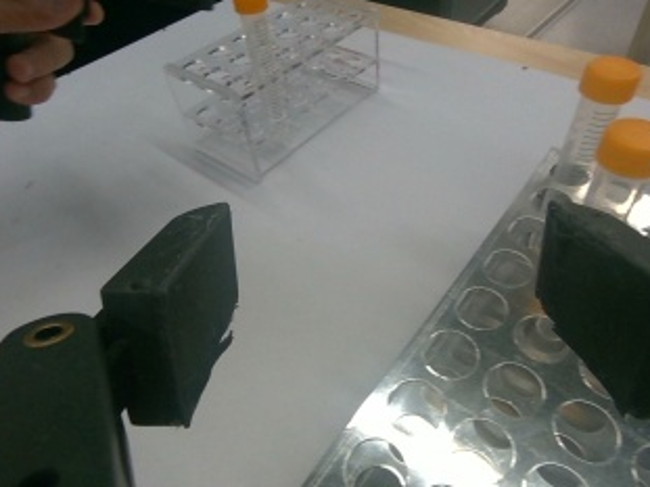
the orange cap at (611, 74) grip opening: 2 cm
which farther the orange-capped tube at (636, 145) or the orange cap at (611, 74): the orange cap
